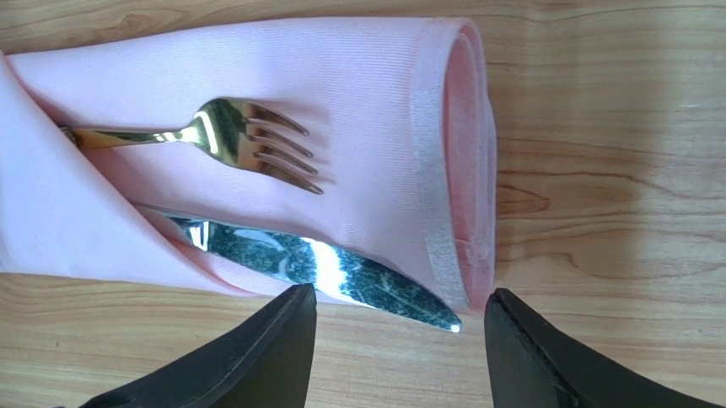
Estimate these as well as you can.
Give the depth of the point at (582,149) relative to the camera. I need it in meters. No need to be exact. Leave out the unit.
0.15
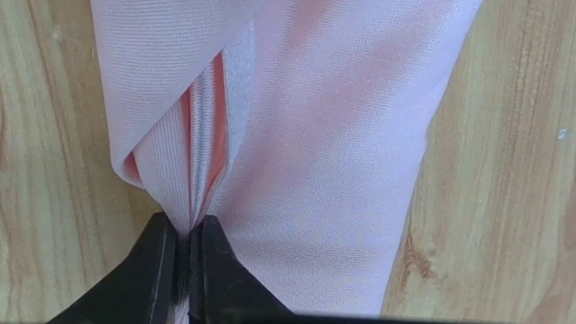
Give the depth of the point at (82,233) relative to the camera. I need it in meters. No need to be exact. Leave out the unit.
0.14
